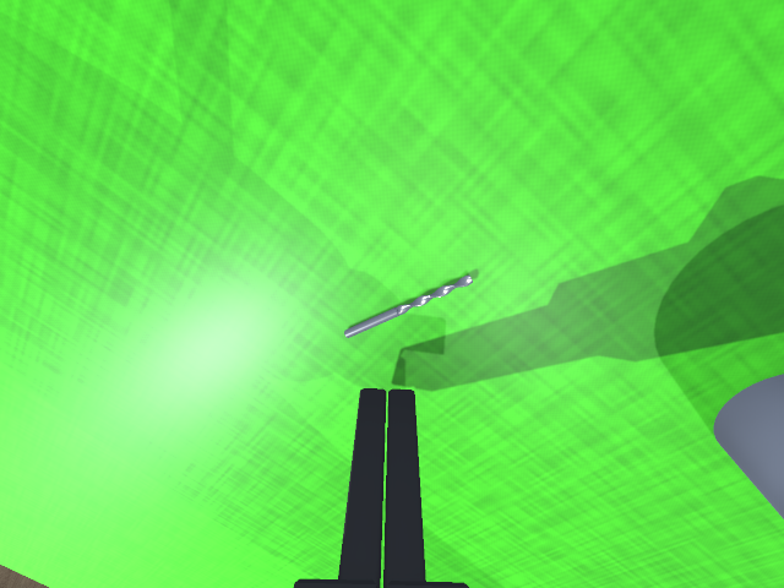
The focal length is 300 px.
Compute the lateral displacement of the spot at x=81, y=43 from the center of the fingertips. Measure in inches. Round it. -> 4 to the left
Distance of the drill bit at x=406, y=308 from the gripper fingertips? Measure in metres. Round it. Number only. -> 0.05
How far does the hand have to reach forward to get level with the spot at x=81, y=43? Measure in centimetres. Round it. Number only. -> 5
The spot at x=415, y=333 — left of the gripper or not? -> No
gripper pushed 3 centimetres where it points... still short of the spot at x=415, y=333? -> No
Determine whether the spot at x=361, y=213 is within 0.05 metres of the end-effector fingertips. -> No
